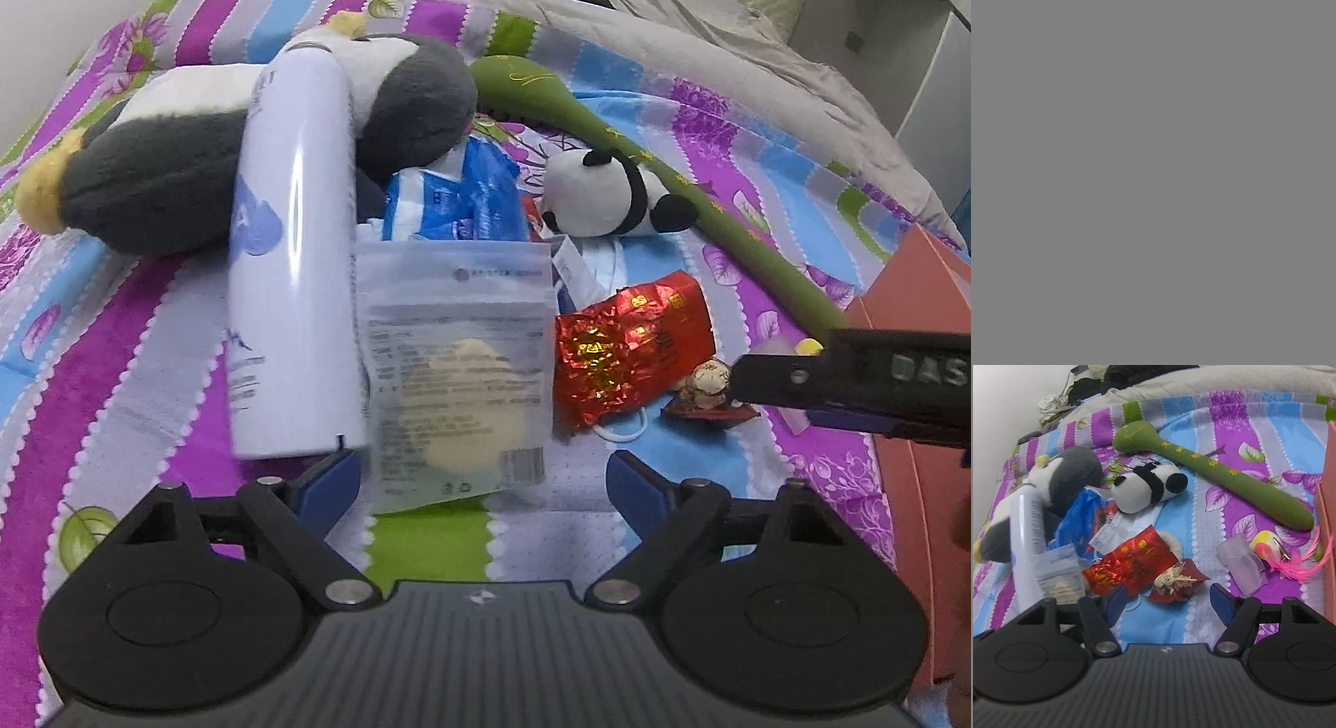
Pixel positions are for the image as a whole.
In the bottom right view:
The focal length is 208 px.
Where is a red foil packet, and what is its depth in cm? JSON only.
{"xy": [1131, 563], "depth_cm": 22.2}
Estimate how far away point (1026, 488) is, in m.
0.276
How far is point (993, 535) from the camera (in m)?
0.273
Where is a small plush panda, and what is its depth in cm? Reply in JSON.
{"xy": [1148, 488], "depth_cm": 27.8}
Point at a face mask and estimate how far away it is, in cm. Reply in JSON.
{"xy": [1114, 530], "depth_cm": 26.2}
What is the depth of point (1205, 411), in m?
0.368
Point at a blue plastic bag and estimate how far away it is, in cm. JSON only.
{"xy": [1081, 521], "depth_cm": 25.6}
